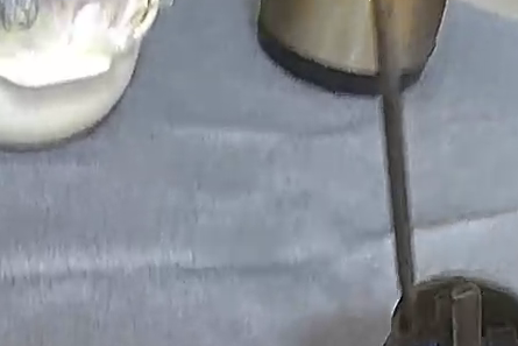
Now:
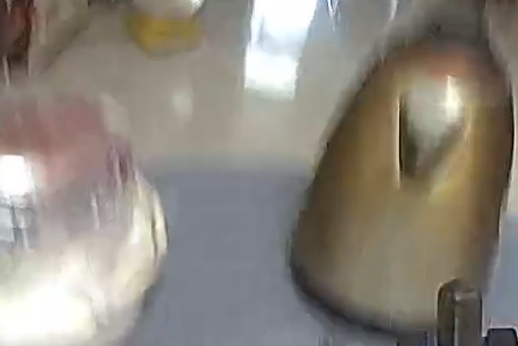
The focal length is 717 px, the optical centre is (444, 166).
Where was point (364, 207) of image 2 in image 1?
out of view
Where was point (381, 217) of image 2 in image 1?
out of view
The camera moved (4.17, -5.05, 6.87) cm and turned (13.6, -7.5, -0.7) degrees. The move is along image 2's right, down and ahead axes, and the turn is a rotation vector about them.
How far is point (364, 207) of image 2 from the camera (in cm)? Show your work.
Same point in image 1: out of view, so can't triangulate
Depth ≈ 48.8 cm
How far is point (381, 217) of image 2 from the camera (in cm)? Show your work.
Same point in image 1: out of view, so can't triangulate
Depth ≈ 48.5 cm
